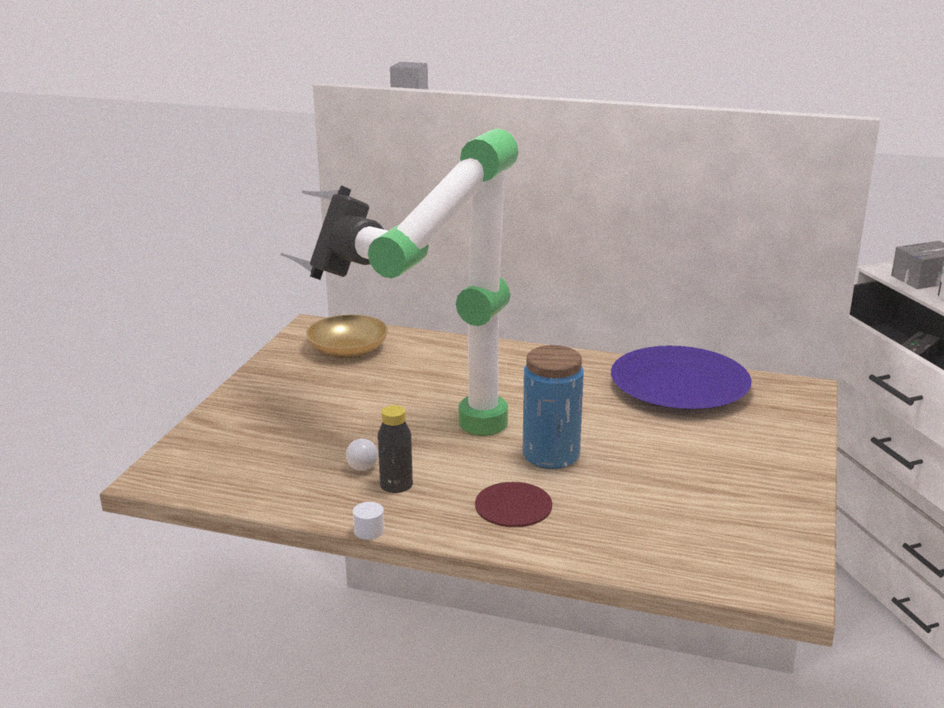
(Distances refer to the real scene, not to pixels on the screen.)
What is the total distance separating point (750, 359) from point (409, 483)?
0.74m

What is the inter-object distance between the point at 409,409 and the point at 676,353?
44.7cm

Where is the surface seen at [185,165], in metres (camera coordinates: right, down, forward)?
(-1.407, -0.925, 5.349)

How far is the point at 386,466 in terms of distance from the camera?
1.40 metres

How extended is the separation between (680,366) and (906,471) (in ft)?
1.82

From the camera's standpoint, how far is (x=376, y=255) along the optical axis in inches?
53.57

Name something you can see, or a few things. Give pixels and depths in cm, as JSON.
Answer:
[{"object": "plate", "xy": [680, 377], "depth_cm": 169.8}, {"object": "cylinder", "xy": [368, 520], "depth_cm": 131.0}]

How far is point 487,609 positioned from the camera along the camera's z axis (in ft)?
7.49

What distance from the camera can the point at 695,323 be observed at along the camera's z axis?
187.7 centimetres

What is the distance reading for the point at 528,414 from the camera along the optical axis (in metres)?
1.44

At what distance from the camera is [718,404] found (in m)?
1.58

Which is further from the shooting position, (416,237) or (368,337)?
(368,337)

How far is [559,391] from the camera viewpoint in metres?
1.41

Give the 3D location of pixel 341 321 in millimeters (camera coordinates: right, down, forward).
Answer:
(-222, -55, 1845)

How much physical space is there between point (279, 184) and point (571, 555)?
403.2 centimetres

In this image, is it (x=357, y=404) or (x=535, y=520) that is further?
(x=357, y=404)

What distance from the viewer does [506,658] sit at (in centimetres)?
216.6

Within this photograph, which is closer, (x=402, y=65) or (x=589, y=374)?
(x=589, y=374)
